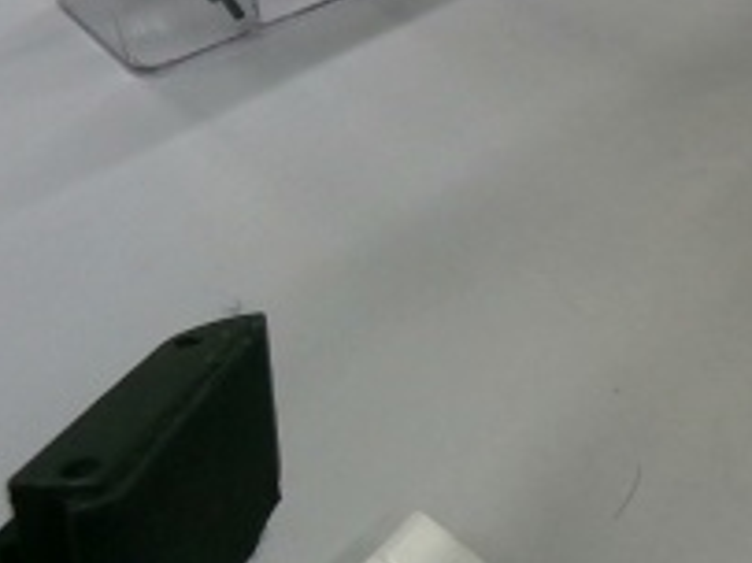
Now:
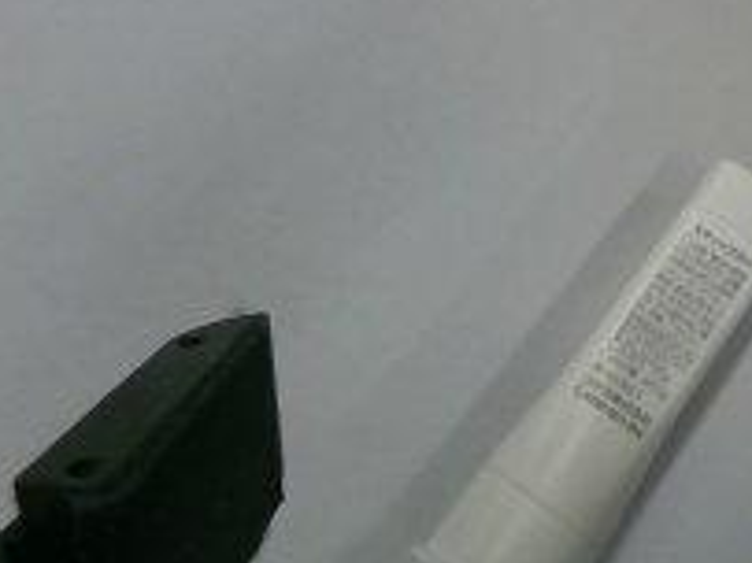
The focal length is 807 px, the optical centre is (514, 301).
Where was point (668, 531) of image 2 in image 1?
out of view
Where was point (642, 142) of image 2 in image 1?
[372, 487]
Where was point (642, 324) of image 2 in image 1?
out of view
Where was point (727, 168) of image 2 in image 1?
[418, 520]
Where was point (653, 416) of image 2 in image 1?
out of view
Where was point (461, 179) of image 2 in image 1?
hidden
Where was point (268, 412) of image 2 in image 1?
on the gripper
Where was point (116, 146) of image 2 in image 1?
out of view
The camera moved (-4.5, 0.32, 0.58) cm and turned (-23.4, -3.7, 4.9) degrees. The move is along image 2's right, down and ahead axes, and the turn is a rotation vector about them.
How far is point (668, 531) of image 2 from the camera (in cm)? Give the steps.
Same point in image 1: out of view, so can't triangulate
Estimated depth ≈ 14.6 cm
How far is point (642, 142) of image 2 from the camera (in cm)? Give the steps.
Same point in image 1: (372, 487)
Lens distortion: small
Corrected for the turn = (372, 487) rotated by (23.4, 3.7, -4.9) degrees = (429, 162)
Disparity in x = 429 − 642 = -213 px
Pixels from centre = 429 − 514 = -85 px
Depth = (focal length × move right − pixels from centre × move ahead) / disparity = (807 × (-4.5) − (-85) × 0.58) / (-213) = (-3631.5 − (-49.3)) / (-213) = -3582.2 / (-213) = 16.8 cm
